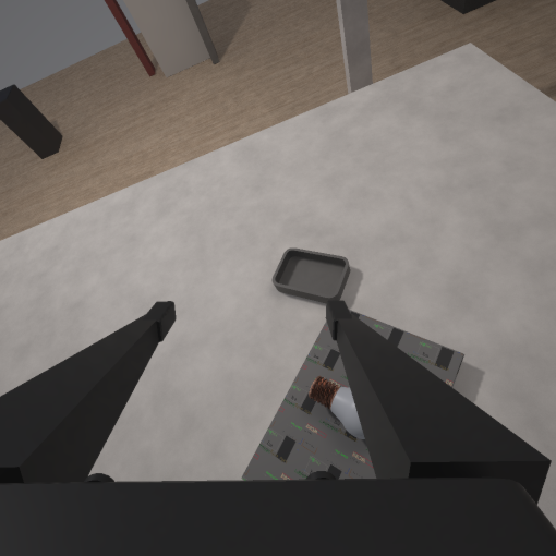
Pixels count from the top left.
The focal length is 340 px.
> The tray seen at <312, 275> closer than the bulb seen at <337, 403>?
No.
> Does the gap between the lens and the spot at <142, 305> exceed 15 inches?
Yes.
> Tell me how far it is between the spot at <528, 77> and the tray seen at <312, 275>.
~76.2 inches.
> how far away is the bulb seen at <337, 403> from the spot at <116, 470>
~11.5 inches.
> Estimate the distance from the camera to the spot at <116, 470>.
~16.5 inches.
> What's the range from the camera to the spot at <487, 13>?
~80.5 inches.
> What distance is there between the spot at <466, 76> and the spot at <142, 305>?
~27.1 inches.
